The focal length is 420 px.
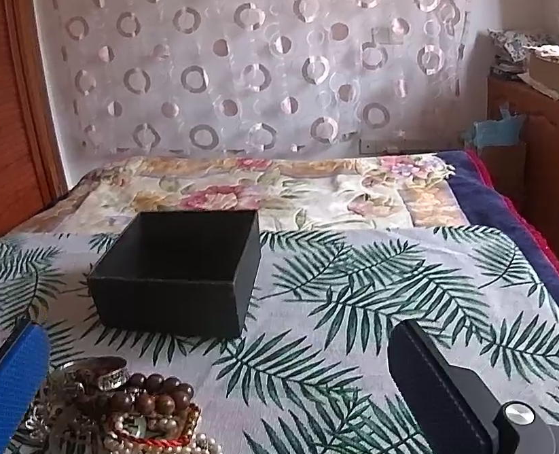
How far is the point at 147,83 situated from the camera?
2102 mm

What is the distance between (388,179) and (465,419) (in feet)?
4.425

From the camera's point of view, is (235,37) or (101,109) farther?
(101,109)

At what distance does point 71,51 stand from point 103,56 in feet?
0.686

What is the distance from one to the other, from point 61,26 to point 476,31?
230.6 cm

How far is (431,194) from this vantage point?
123.7 cm

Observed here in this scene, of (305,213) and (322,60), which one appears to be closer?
(305,213)

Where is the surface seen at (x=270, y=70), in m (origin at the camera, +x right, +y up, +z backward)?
(-0.031, 0.808, -2.066)

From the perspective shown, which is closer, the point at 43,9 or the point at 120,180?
the point at 120,180

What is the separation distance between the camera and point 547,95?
1455 mm

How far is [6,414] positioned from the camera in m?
0.076

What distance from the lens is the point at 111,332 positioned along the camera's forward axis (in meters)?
0.341

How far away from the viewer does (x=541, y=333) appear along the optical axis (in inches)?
11.70

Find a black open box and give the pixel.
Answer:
(180,273)

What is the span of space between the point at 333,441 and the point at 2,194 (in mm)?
1292

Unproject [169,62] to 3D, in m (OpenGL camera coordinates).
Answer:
(-0.569, 0.875, -2.051)

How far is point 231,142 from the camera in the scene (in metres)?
2.244

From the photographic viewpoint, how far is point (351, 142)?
2223mm
